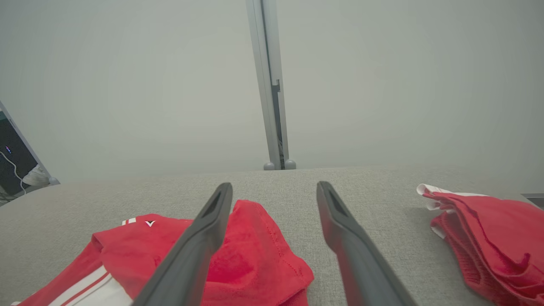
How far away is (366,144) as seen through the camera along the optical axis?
2.198 feet

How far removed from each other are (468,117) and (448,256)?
59.1cm

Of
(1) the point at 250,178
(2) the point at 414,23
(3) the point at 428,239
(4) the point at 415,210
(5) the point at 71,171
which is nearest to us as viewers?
(3) the point at 428,239

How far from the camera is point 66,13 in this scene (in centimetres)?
56.7

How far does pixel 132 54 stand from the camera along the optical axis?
610 millimetres

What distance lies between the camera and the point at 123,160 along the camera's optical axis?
2.650 feet

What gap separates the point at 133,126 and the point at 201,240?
0.819 m

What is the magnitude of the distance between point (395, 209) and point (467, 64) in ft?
1.744

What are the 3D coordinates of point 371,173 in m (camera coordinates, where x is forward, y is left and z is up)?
(0.376, -0.180, -0.006)

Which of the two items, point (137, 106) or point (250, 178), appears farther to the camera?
point (137, 106)

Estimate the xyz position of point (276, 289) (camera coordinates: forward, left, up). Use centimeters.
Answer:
(14.6, -0.4, -8.4)

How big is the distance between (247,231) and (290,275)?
4.9cm

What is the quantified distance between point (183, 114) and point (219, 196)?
679 millimetres

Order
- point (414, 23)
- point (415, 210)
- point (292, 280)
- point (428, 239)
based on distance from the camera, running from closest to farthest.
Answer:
point (292, 280) < point (428, 239) < point (415, 210) < point (414, 23)

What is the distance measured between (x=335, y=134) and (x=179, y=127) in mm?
518

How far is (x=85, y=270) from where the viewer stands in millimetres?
207

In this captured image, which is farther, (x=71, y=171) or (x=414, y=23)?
(x=71, y=171)

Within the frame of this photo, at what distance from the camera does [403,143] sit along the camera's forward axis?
0.650 metres

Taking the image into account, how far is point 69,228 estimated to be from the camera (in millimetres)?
323

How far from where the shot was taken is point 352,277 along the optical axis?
0.065 meters

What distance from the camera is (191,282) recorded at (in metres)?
0.061

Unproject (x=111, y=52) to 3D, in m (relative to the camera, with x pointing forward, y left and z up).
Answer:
(0.614, 0.478, 0.352)

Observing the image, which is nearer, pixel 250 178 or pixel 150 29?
pixel 250 178
